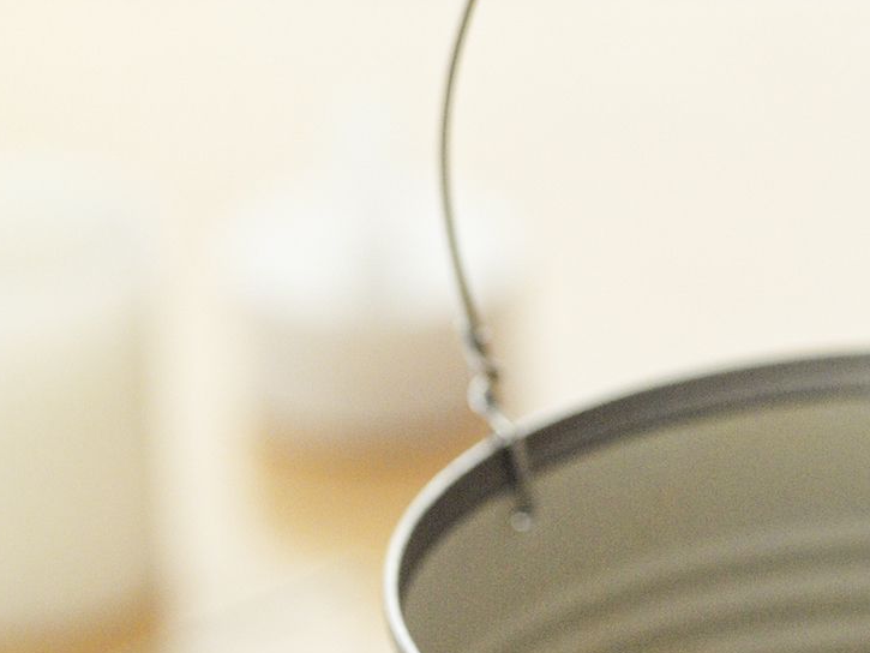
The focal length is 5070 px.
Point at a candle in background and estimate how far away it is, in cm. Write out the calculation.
Location: (365, 299)
Endpoints: (355, 445), (373, 112)
Apparent size = sqrt((373 - 355)^2 + (445 - 112)^2) = 333 px
Physical size: about 4.9 cm
Distance = focal length * physical size / apparent size = 5070 * 4.9 / 333 = 74.6 cm
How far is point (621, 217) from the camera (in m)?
0.83
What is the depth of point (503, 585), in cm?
47.1
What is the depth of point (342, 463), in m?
0.75
